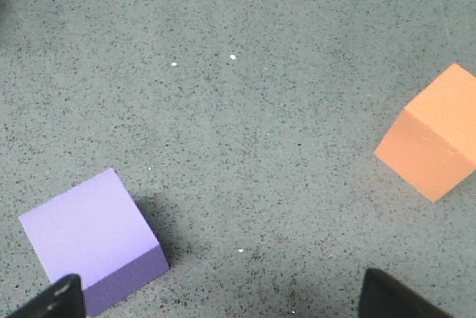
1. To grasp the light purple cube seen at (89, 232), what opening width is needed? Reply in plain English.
Measured across, the light purple cube seen at (89, 232) comes to 0.060 metres.
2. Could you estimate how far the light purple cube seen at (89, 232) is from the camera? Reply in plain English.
The distance between the lens and the light purple cube seen at (89, 232) is 0.239 metres.
